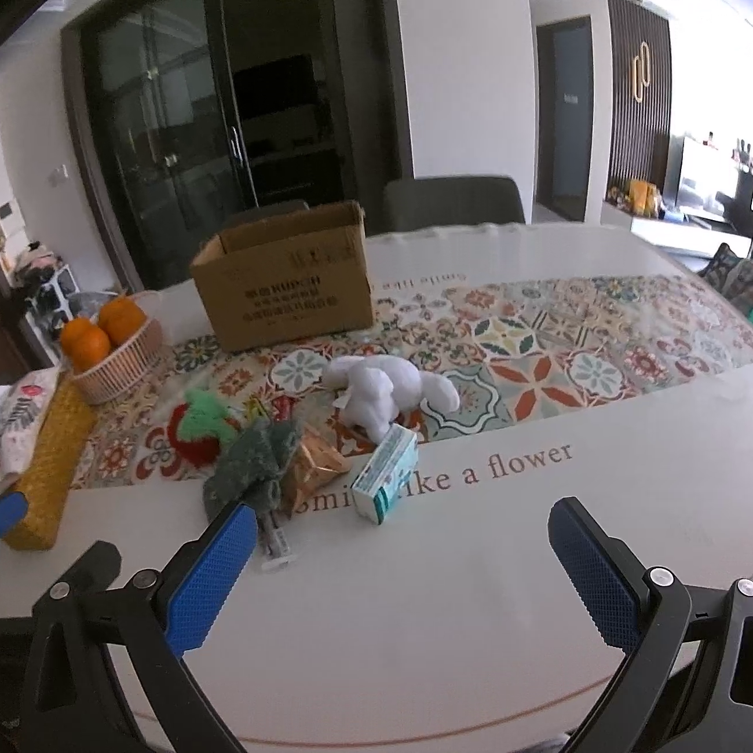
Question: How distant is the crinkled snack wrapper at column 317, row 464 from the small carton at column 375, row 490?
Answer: Approximately 7.5 cm

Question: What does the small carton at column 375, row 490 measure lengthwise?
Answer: Approximately 8.1 cm

